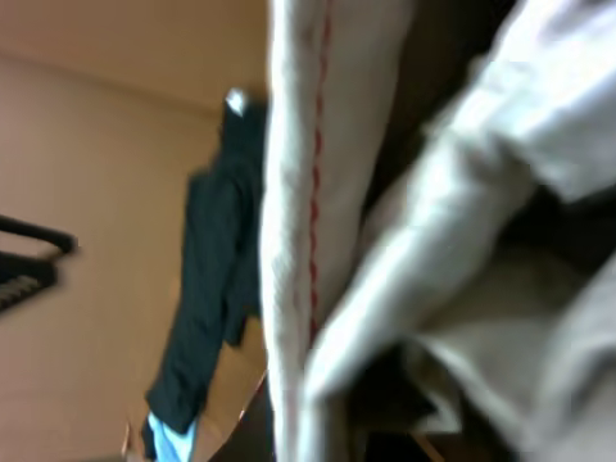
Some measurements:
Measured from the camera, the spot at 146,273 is 0.97 metres away.
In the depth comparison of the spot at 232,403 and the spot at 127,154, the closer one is the spot at 232,403.
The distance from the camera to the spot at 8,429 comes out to 0.86 metres.
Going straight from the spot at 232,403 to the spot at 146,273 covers 0.51 metres.
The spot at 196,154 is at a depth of 1.01 metres.
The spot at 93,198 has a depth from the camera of 0.91 metres.
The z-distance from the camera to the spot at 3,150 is 0.84 metres.
